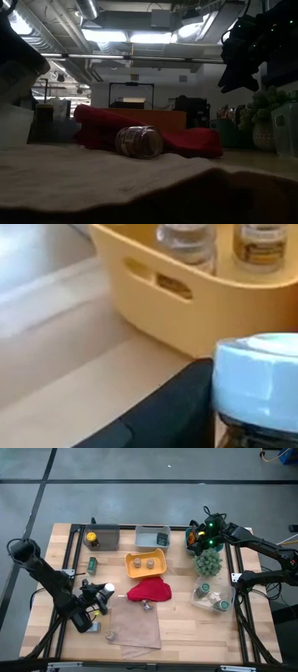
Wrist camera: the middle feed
> Does the camera see point (192,438) from a shorter distance than point (172,345)?
[A] No
[B] Yes
[B] Yes
> At what distance from the camera does point (236,268) appear?
[A] 56.0 cm
[B] 86.1 cm
[C] 23.7 cm
[D] 36.5 cm
[D] 36.5 cm
> I'd like the distance from the camera to point (186,345).
[A] 42.3 cm
[B] 28.6 cm
[B] 28.6 cm
> Point (194,229) is how far from the camera?
[A] 64.2 cm
[B] 29.8 cm
[B] 29.8 cm
